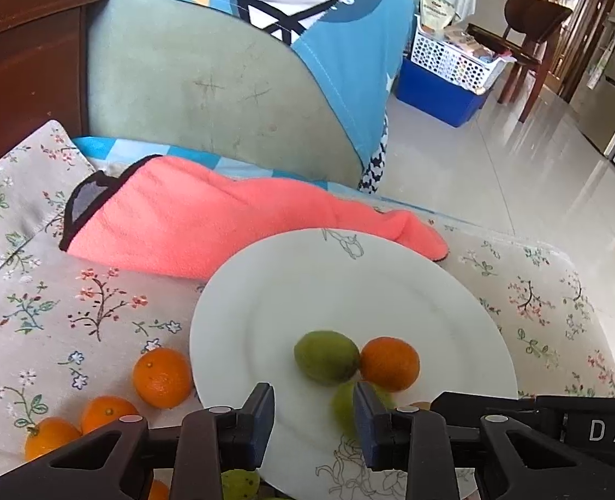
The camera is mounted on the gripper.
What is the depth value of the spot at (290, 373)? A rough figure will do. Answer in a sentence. The spot at (290, 373) sits 223 millimeters from the camera.
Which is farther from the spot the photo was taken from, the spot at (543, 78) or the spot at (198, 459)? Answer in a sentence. As for the spot at (543, 78) and the spot at (198, 459), the farther away is the spot at (543, 78).
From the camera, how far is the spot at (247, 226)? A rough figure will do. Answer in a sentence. The distance between the lens and the spot at (247, 226) is 280 millimeters.
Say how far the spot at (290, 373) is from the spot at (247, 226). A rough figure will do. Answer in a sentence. The vector from the spot at (290, 373) to the spot at (247, 226) has a length of 108 millimeters.
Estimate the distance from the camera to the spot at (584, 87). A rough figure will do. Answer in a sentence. The distance between the camera and the spot at (584, 87) comes out to 2934 millimeters.
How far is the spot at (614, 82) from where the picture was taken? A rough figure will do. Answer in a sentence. The spot at (614, 82) sits 2341 millimeters from the camera.
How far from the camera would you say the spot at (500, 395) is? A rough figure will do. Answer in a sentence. The estimated depth of the spot at (500, 395) from the camera is 226 millimeters.
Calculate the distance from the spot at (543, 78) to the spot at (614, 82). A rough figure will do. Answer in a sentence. The spot at (543, 78) and the spot at (614, 82) are 1116 millimeters apart.
